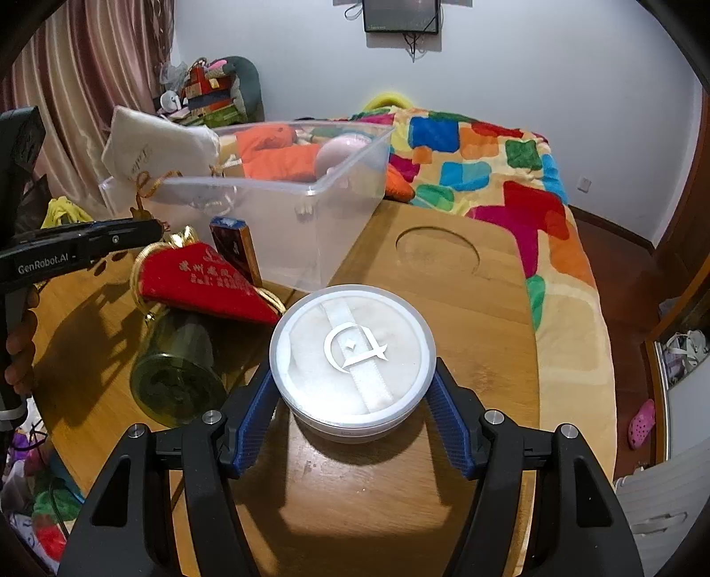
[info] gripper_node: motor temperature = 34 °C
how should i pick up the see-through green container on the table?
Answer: grip it gently so it doesn't slip
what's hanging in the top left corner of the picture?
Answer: that's a striped curtain.
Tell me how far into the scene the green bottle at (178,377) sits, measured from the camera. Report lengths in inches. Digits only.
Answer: 3.6
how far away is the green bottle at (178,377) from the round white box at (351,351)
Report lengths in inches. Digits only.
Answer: 2.8
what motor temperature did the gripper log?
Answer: the gripper logged a motor temperature of 34 °C.
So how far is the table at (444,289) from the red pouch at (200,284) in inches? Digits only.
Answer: 5.8
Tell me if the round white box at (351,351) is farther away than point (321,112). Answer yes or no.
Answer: No.
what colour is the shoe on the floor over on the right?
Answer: the shoe is pink.
